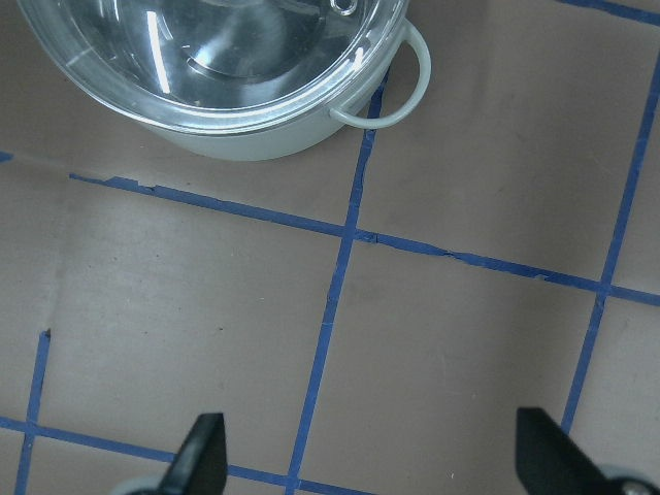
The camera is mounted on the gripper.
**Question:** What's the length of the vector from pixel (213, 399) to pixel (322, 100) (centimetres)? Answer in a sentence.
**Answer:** The real-world distance between pixel (213, 399) and pixel (322, 100) is approximately 28.6 cm.

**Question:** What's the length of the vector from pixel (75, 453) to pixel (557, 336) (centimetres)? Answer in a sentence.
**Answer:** The real-world distance between pixel (75, 453) and pixel (557, 336) is approximately 45.0 cm.

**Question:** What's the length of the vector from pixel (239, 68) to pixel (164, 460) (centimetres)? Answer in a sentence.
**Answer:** The real-world distance between pixel (239, 68) and pixel (164, 460) is approximately 35.0 cm.

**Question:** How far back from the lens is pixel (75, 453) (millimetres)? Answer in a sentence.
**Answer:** Measured from the camera, pixel (75, 453) is 434 mm away.

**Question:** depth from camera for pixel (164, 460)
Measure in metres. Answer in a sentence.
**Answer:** In this image, the depth of pixel (164, 460) is roughly 0.436 m.

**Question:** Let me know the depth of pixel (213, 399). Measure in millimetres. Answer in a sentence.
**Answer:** The distance from the camera to pixel (213, 399) is 433 mm.

